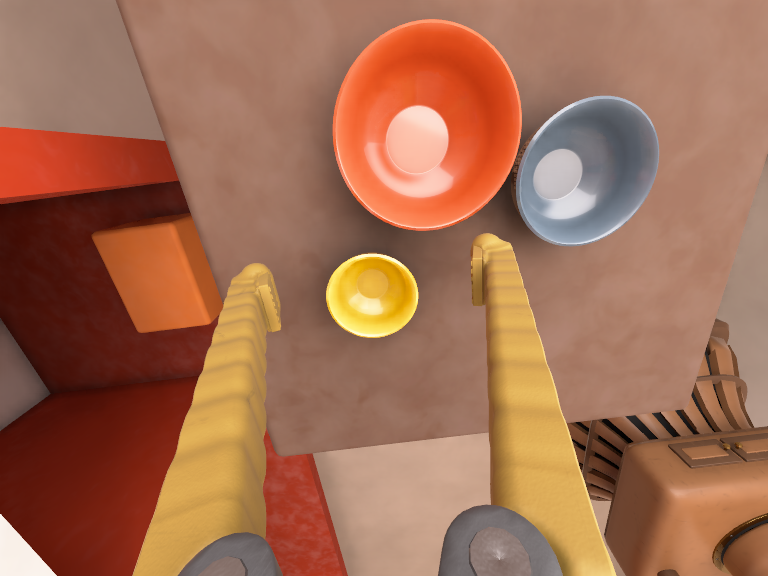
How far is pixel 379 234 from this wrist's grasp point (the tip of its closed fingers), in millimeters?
59

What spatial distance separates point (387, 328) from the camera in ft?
0.90

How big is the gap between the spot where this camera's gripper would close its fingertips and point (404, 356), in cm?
12.9

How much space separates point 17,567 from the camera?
260 millimetres

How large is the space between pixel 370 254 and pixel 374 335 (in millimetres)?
73

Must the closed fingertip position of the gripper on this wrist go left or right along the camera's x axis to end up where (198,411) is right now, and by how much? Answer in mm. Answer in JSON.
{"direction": "left", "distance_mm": 48}

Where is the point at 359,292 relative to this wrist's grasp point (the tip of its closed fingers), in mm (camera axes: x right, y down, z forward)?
(-15, 14, 58)

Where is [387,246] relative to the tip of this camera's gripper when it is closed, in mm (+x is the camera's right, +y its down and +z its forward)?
(11, -27, 50)

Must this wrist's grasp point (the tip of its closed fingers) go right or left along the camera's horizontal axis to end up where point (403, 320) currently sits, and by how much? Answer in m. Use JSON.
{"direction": "right", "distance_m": 0.025}

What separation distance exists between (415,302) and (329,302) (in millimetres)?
71

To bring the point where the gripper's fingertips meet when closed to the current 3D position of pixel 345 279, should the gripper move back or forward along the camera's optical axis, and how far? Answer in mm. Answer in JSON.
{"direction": "forward", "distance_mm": 47}

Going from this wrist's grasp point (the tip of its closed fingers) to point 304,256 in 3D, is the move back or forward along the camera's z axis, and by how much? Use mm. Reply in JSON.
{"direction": "forward", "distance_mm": 51}

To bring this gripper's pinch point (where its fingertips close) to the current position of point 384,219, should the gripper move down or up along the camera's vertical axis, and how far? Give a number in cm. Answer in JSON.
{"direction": "up", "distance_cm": 3.7}

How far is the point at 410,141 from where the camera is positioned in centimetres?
24.5

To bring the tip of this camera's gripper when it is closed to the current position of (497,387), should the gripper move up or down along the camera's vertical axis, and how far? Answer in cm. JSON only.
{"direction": "down", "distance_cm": 3.9}

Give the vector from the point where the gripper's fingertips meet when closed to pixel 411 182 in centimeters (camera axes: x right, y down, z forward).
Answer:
(3.0, -7.4, 1.9)

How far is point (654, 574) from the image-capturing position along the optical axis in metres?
0.67

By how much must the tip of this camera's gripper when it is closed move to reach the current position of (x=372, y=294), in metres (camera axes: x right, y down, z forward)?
(-0.003, 0.016, 0.059)

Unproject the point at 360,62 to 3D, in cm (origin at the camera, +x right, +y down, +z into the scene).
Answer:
(-1.4, -13.2, 18.4)

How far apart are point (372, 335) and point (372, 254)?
73mm
